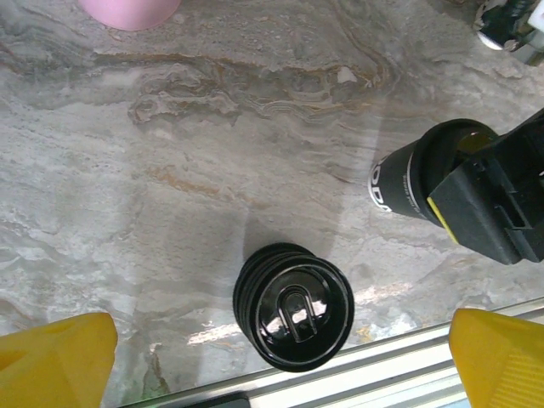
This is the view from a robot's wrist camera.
[INFO] fingertip-to-cup located at (408, 183) lateral offset: 10.3 cm to the right.
[INFO] the cup located at (408, 183) axial distance ahead of gripper: 18.1 cm.
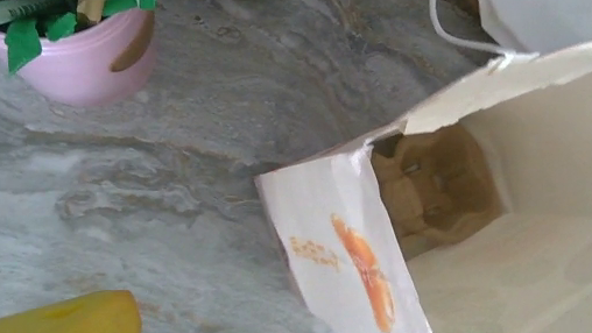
[INFO] fingertip-to-brown cup carrier located at (435, 188) lateral offset: 7.2 cm to the right.
[INFO] the brown cup carrier located at (435, 188) axial distance ahead of gripper: 32.8 cm.
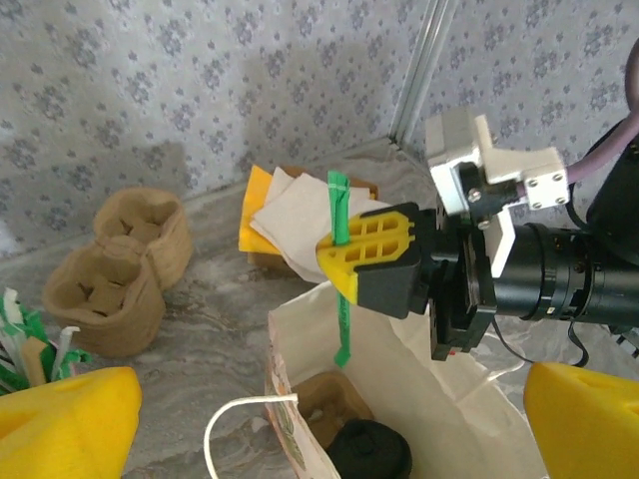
[INFO] fingertip-to-straw located at (340, 215) lateral offset: 0.7 cm to the right.
[INFO] the brown cup carrier located at (317, 397) axial distance ahead of gripper: 30.2 cm.
